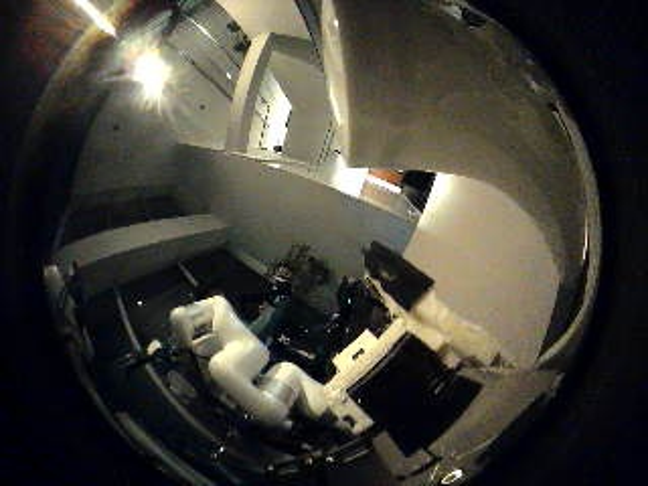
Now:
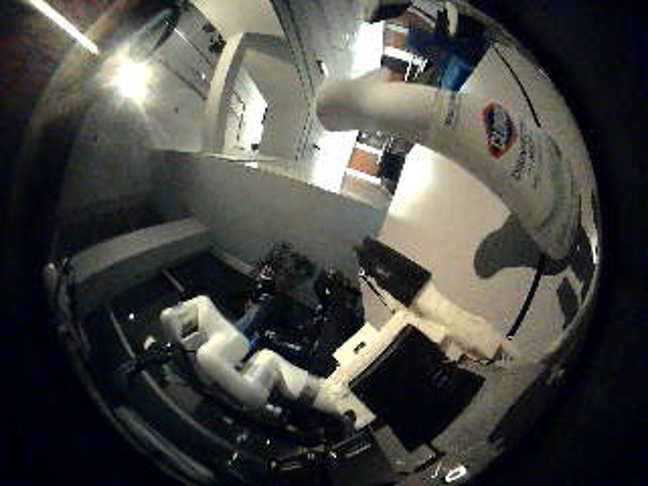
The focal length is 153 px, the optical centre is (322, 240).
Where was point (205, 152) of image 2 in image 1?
[228, 150]
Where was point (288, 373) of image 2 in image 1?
[310, 389]
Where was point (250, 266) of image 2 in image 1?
[266, 266]
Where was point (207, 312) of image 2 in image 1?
[222, 315]
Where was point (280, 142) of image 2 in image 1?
[303, 146]
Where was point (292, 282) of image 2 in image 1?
[308, 286]
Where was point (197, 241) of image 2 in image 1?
[214, 238]
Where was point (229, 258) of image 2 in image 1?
[246, 256]
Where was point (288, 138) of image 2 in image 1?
[311, 142]
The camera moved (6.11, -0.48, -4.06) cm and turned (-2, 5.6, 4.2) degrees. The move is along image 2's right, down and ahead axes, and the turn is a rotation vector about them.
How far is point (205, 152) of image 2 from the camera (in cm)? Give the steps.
Same point in image 1: (228, 150)
Lens distortion: too large to triangulate
Depth by eye ~ 230.6 cm
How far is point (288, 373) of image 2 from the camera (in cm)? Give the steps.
Same point in image 1: (310, 389)
Lens distortion: too large to triangulate
Depth by eye ~ 31.3 cm
